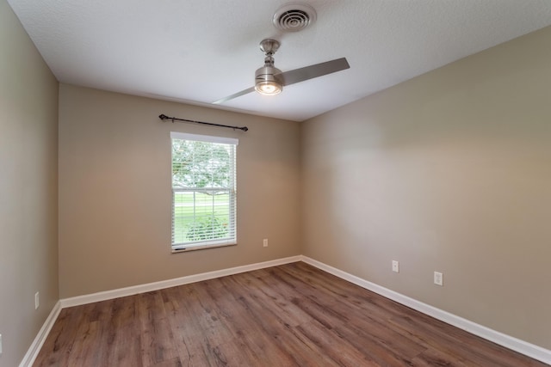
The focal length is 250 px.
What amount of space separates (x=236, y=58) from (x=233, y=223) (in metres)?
2.31

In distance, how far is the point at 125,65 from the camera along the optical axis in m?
2.38

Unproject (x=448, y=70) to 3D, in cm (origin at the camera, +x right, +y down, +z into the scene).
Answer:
(163, -106, 240)

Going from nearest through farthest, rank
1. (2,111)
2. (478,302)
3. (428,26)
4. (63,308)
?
(2,111), (428,26), (478,302), (63,308)

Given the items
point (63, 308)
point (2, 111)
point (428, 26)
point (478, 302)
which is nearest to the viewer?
point (2, 111)

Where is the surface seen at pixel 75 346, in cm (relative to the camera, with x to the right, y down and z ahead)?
(-163, 133, 207)

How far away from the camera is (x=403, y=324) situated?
93.4 inches

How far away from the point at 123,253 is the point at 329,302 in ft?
8.07

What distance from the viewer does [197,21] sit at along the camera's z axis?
175 centimetres

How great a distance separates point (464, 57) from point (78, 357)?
4031 mm

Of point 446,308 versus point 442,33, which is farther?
point 446,308

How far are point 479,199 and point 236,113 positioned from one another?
309cm

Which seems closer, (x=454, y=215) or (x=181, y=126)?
(x=454, y=215)

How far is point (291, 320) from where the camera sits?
2.47 metres

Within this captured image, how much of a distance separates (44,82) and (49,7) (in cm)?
92

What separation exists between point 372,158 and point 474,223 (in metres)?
1.26

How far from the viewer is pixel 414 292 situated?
268 centimetres

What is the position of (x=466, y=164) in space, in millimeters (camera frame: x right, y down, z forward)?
(1717, -171, 2293)

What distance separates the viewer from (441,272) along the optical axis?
2.46 m

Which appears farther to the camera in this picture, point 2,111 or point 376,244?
point 376,244

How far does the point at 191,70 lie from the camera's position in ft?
8.16

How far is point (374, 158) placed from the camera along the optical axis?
10.3 ft

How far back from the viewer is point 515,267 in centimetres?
201
